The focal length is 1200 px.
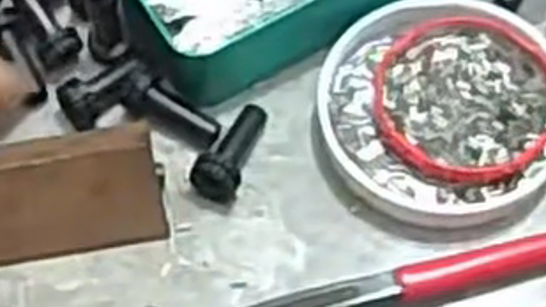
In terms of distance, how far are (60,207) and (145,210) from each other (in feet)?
0.10

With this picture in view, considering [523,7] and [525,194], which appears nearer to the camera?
[525,194]

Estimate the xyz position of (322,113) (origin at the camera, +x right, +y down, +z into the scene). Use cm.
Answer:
(1.8, -1.5, 44.4)

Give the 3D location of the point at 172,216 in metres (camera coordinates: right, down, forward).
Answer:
(-0.037, 0.023, 0.438)

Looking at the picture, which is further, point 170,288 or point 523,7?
point 523,7

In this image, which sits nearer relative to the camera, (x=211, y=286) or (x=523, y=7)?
(x=211, y=286)

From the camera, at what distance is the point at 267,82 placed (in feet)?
1.49

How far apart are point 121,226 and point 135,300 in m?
0.03

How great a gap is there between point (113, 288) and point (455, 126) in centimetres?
13.7

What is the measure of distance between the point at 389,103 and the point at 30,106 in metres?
0.14

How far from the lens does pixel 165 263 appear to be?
0.43 m

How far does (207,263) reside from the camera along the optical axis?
426 mm

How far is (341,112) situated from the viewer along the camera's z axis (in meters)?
0.45

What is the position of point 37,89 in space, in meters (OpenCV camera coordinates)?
(-0.090, -0.025, 0.457)

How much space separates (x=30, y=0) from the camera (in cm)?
46.6

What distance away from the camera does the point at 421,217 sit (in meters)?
0.43

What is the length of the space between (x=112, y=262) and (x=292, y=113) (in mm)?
88

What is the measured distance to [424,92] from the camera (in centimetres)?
45.0

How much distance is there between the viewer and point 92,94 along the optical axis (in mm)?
443

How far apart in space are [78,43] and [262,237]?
0.348 feet

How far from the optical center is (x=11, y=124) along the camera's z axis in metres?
0.45
